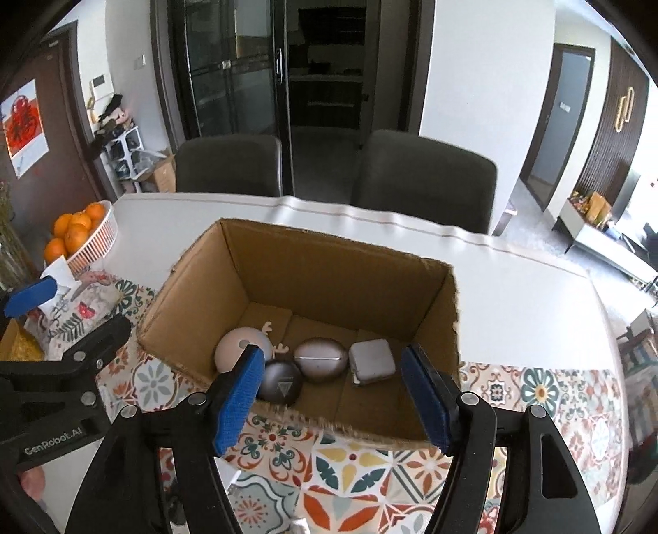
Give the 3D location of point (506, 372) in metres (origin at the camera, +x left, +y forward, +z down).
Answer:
(-0.250, 0.287, 0.130)

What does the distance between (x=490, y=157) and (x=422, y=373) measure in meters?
1.385

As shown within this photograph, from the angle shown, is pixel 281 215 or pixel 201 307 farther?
pixel 281 215

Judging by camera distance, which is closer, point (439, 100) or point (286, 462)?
point (286, 462)

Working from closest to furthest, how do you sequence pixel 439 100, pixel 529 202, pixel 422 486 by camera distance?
pixel 422 486, pixel 439 100, pixel 529 202

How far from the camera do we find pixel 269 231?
232 millimetres

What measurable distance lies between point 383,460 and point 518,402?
0.209 m

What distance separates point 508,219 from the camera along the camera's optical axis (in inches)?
58.57

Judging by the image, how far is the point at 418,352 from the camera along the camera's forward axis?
0.104m

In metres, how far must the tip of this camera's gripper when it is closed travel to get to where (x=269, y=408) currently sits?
0.053

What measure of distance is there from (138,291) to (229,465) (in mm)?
343

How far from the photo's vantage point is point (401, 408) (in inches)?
9.74

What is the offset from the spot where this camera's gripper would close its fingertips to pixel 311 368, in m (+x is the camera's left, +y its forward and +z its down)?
(0.024, 0.140, 0.058)

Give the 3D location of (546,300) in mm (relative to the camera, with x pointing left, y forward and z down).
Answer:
(-420, 366, 34)

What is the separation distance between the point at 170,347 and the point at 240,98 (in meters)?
1.553

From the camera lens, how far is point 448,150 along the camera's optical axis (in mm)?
544

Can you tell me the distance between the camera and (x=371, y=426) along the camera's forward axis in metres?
0.248

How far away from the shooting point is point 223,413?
0.235 ft

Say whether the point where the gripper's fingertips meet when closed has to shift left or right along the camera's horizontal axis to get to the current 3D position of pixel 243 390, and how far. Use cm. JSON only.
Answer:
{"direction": "left", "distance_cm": 3.6}

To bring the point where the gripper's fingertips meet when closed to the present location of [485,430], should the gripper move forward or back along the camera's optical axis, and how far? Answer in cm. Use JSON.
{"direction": "back", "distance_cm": 7.1}

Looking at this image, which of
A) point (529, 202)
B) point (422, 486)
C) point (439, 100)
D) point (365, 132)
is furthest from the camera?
point (529, 202)

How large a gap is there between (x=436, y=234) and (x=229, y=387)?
47.6 cm

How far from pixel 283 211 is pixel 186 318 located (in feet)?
1.098

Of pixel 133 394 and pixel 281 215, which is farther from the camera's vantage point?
pixel 281 215

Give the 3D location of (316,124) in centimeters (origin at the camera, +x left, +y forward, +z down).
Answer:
(20.9, 276.8, -201.9)

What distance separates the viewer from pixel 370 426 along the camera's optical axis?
0.814 feet

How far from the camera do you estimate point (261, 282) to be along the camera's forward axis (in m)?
0.302
